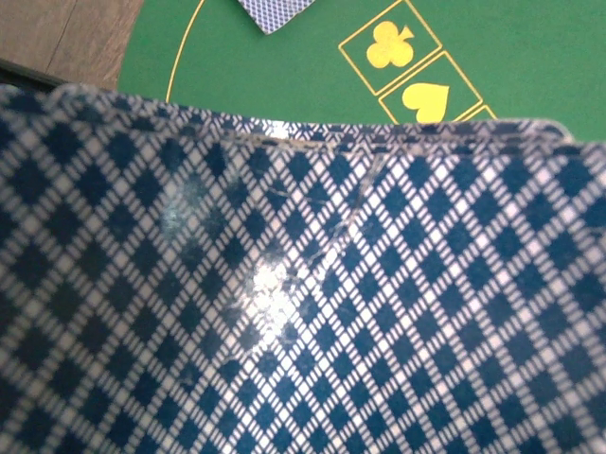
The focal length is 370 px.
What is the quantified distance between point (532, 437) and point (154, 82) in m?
0.28

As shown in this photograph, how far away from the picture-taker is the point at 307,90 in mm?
250

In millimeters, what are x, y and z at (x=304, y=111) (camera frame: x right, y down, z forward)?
(-2, -80, 250)

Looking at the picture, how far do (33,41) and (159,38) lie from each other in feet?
0.30

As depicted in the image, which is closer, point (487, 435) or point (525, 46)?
point (487, 435)

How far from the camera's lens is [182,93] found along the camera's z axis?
0.26 metres

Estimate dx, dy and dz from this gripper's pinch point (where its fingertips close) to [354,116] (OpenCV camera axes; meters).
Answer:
(0.031, -0.111, 0.154)

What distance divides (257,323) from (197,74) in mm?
256

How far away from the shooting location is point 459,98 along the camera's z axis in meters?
0.24

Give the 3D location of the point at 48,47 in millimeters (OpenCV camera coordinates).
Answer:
(-184, -130, 262)

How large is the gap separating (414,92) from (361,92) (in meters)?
0.04

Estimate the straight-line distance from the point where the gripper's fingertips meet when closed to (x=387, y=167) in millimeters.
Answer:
72

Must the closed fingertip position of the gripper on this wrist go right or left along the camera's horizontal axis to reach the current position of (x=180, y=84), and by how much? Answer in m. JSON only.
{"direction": "left", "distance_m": 0.088}

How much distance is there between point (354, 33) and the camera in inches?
9.76

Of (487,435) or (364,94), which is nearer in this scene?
(487,435)

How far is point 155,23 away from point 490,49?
22.8 cm

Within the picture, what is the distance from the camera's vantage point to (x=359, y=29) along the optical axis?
0.813 ft

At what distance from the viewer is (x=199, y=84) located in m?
0.25

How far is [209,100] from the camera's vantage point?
25.4cm

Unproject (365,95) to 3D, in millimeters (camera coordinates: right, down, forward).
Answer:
(39, -91, 248)

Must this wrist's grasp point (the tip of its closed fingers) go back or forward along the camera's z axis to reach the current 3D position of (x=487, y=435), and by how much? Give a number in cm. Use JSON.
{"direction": "back", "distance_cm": 6.2}

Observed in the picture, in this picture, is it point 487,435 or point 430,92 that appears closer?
point 487,435

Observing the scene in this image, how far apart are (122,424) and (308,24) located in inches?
10.58

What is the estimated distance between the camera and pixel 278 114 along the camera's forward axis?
0.825 feet

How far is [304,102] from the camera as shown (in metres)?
0.25
